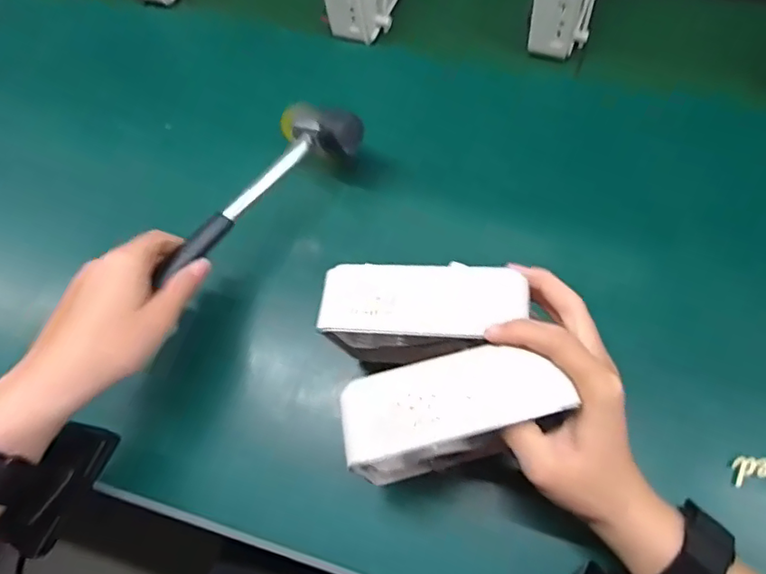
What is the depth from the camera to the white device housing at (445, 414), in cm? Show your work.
Opposite edges: (343, 443), (568, 378)
Real size parallel to the image plane ≈ 12.8 cm
Size in the image = √((568 - 343)² + (443 - 378)²) = 234 px
Focal length ≈ 540 px
Distance = focal length × real size / size in the image = 540 × 12.8 / 234 = 29.5 cm
